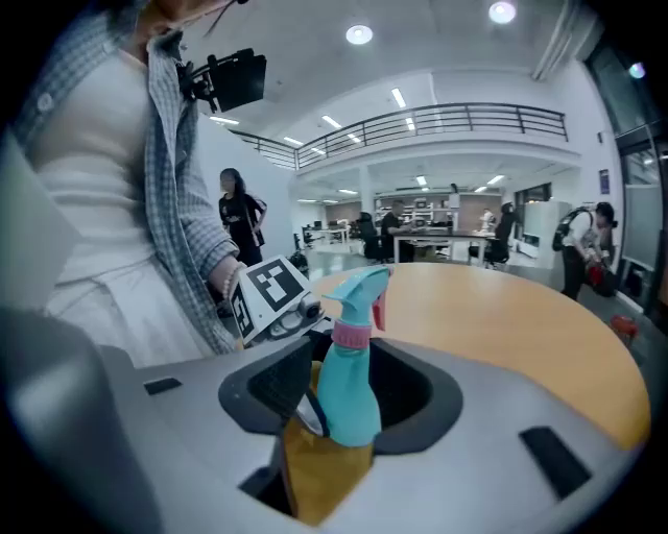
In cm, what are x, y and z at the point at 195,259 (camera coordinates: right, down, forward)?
(-20.5, -0.6, 18.3)

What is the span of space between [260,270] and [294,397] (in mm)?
129

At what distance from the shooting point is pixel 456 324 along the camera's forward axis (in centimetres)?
27.2

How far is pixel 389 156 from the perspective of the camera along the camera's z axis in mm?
3186

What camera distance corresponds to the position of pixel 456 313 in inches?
12.09

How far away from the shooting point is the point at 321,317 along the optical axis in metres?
0.186

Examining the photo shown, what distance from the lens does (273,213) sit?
8.770ft

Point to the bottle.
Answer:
[350,392]

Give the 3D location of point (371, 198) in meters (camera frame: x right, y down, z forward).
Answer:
(0.829, -1.588, 3.674)

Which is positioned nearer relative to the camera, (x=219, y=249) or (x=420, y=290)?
(x=219, y=249)

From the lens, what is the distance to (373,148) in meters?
3.280

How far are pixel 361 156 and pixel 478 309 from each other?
432.0cm

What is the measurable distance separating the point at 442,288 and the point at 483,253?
186.8 centimetres

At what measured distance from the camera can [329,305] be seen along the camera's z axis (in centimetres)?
40.1

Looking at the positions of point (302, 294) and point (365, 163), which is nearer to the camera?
point (302, 294)

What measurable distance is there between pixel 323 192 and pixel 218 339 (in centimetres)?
529.3

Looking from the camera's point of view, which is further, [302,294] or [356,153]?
[356,153]

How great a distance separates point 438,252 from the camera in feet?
10.130
